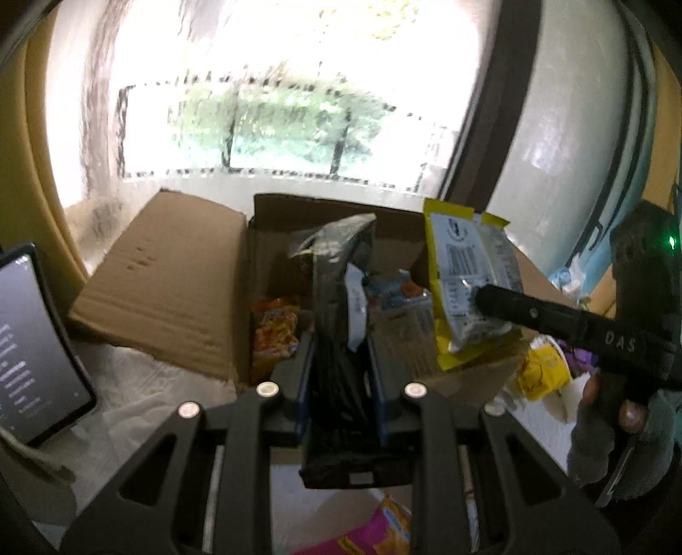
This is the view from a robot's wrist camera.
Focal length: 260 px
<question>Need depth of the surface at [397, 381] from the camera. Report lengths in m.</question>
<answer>0.082 meters</answer>
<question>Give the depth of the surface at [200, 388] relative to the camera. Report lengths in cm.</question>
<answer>22.6 centimeters</answer>
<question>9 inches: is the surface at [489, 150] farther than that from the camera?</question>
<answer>Yes</answer>
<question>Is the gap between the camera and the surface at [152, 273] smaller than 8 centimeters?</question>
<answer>No</answer>
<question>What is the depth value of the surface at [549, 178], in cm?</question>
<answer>41.8 centimeters</answer>
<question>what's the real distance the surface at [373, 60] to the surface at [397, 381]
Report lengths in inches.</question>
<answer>13.3 inches</answer>
